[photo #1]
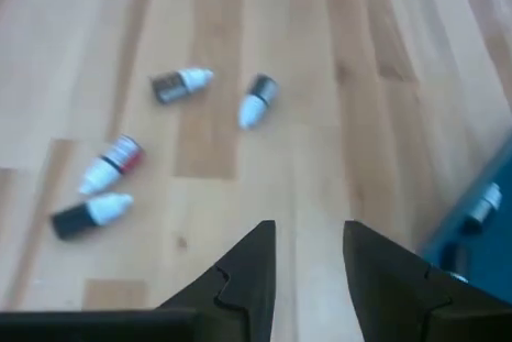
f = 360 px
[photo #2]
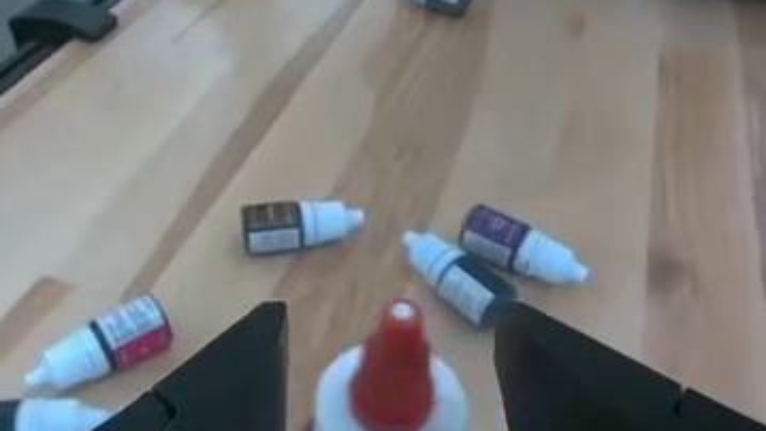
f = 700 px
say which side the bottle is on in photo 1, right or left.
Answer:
left
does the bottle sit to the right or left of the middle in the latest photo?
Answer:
left
